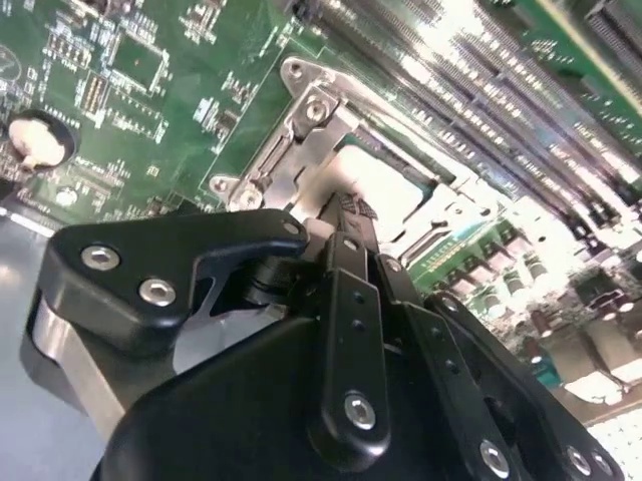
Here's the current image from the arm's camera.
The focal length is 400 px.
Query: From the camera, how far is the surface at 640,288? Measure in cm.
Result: Approx. 18.4 cm
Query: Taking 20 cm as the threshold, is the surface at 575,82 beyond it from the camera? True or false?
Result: False
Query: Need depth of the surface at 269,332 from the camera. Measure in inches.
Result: Approx. 3.1 in
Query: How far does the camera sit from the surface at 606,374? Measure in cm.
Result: Approx. 18.6 cm
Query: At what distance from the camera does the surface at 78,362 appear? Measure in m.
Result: Approx. 0.068 m
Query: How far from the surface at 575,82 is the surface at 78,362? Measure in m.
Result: Approx. 0.143 m
